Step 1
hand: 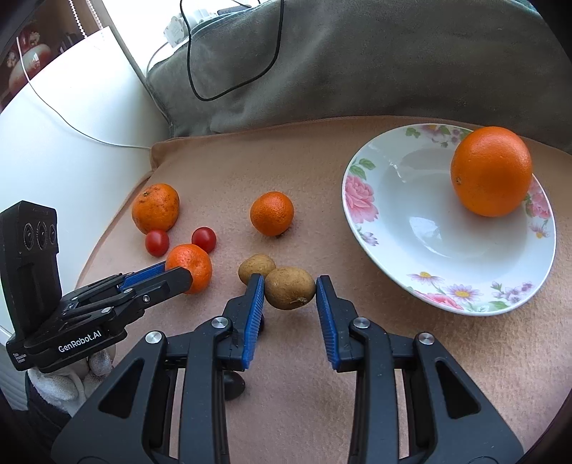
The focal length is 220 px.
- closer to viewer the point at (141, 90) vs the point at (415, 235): point at (415, 235)
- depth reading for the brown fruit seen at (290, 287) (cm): 12
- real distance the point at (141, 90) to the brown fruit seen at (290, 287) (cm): 50
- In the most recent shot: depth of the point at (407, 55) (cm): 14
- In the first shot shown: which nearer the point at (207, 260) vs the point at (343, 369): point at (343, 369)
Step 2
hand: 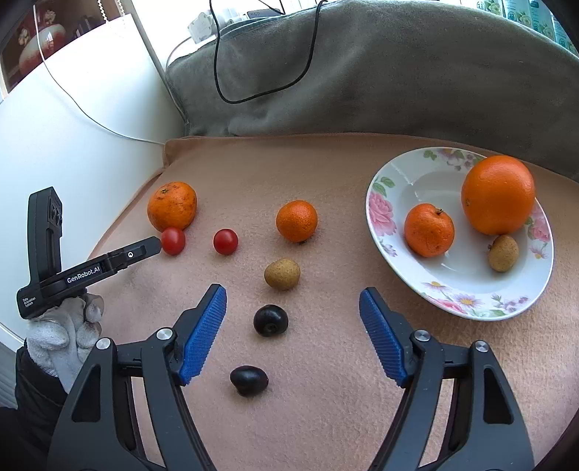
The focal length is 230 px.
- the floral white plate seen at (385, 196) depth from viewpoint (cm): 18
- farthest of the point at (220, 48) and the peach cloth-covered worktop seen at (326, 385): point at (220, 48)
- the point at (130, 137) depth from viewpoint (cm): 34
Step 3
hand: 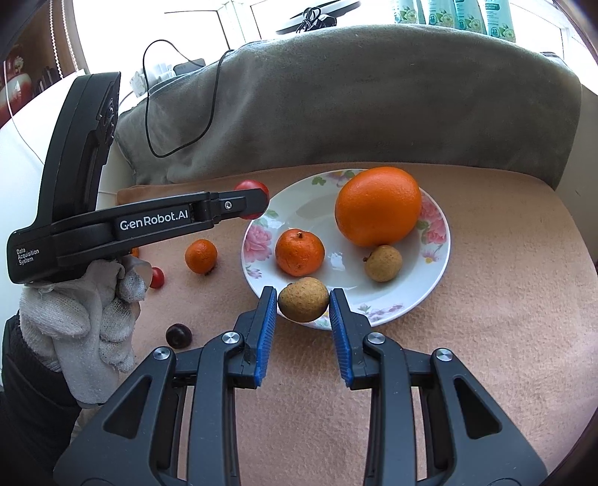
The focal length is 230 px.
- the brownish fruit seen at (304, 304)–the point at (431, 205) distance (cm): 15
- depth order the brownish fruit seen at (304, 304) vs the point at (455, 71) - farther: point at (455, 71)
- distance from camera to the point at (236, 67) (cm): 22
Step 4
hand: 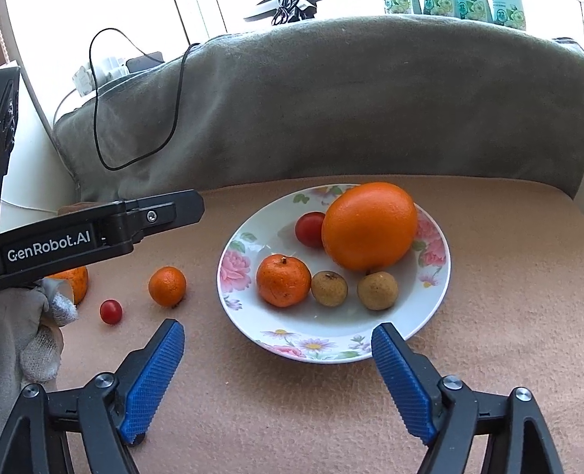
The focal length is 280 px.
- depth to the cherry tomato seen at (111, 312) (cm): 23
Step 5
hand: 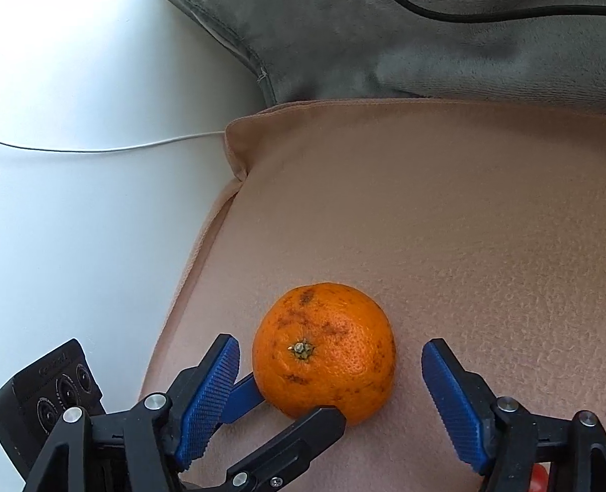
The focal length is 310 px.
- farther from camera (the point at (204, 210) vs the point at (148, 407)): point at (204, 210)
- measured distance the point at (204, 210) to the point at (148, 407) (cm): 24
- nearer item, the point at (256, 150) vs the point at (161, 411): point at (161, 411)
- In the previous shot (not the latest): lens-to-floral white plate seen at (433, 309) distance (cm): 15
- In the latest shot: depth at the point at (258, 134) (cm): 27
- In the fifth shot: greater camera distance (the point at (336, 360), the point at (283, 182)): point at (283, 182)
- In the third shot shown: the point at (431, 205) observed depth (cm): 18
